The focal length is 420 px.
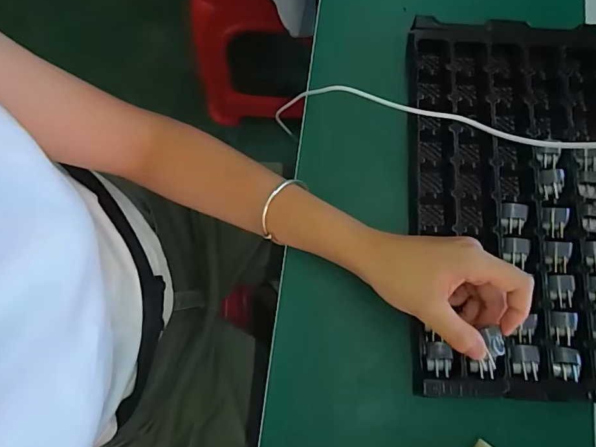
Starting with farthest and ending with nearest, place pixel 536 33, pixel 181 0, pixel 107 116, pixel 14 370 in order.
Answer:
pixel 181 0 → pixel 536 33 → pixel 107 116 → pixel 14 370

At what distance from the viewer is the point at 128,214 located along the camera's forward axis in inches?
17.90

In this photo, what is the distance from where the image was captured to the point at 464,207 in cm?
41.2

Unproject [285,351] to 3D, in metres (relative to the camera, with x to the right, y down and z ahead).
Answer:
(-0.010, 0.118, 0.398)

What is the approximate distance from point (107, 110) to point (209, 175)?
0.10m

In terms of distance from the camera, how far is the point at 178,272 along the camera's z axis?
18.76 inches

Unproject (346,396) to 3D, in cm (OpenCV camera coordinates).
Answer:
(4.4, 15.3, 37.8)

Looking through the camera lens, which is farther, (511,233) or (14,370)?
(511,233)

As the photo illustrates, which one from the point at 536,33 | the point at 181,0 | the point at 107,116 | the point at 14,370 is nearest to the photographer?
the point at 14,370

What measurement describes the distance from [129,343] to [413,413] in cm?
26.5

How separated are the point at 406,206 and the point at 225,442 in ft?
1.15

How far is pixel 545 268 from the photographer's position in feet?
1.22

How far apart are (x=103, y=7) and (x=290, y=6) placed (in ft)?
2.97

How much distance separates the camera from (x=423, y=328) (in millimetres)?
378

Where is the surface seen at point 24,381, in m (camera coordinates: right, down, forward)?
(-0.145, 0.084, 0.238)

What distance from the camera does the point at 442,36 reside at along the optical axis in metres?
0.41

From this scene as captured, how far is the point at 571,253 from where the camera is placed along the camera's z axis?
37.5 cm

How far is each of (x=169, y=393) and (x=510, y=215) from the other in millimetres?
435

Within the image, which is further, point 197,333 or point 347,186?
point 197,333

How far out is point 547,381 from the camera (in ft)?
1.16

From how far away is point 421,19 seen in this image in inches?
16.37

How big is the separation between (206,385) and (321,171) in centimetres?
30.0

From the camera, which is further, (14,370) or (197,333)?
(197,333)
